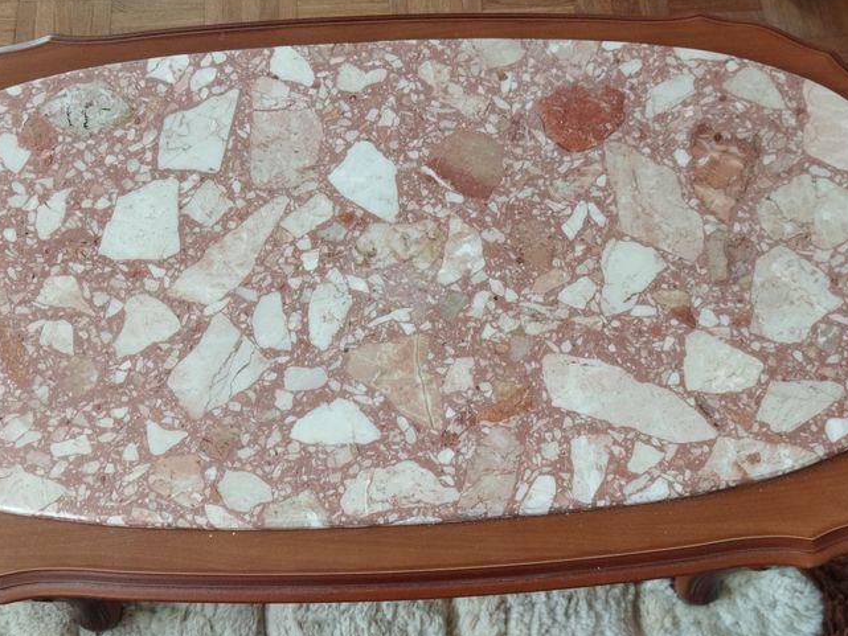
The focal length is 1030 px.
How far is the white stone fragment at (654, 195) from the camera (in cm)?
103.5
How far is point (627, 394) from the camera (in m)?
0.960
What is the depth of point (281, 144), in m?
1.054
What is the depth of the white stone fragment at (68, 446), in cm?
94.9
